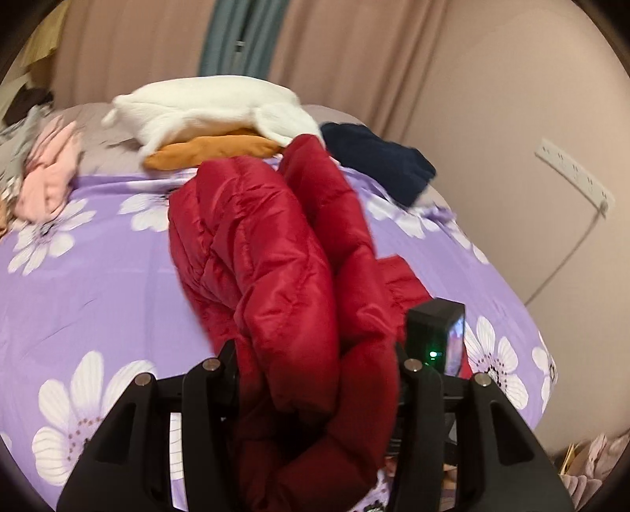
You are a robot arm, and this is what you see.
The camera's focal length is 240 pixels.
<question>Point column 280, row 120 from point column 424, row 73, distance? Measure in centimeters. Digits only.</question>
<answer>127.6</answer>
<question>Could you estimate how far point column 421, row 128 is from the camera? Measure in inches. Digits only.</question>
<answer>48.6</answer>
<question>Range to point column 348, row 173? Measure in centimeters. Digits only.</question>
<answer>56.3</answer>
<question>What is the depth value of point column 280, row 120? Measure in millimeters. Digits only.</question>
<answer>506</answer>
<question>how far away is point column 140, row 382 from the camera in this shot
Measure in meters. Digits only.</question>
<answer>0.060</answer>
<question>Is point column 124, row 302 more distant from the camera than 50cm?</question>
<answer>no</answer>
